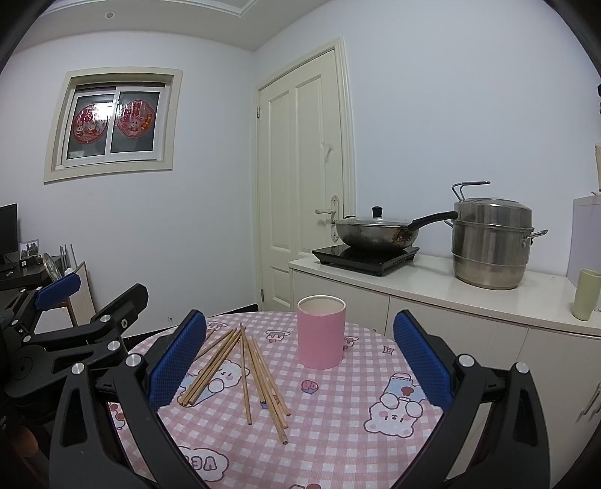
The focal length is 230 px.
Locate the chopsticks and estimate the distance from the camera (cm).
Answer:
(244,377), 32.2 cm

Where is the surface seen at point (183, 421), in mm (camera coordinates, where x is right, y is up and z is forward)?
(-155, -235, 217)

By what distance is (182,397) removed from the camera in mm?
256

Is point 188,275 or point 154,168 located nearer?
point 154,168

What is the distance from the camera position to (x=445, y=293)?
479 millimetres

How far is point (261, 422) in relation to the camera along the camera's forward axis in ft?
0.772

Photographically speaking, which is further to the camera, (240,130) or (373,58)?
(240,130)

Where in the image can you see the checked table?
[338, 433]

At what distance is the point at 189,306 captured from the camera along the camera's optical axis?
5.299 ft

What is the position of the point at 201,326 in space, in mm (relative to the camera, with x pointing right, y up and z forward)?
(-48, -39, 102)

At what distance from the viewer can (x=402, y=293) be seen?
1.717ft

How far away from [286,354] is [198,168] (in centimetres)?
156.0

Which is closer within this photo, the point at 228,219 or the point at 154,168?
the point at 154,168

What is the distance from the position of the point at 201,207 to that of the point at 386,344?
1.568 meters

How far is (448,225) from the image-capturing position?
0.825 metres

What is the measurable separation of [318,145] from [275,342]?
117.0 centimetres

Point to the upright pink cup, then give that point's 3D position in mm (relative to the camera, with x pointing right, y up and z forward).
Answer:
(321,333), at (35, -134, 338)

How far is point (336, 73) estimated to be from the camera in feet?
3.573

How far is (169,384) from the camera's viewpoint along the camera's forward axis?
0.067m

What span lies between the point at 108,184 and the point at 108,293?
74.8 centimetres
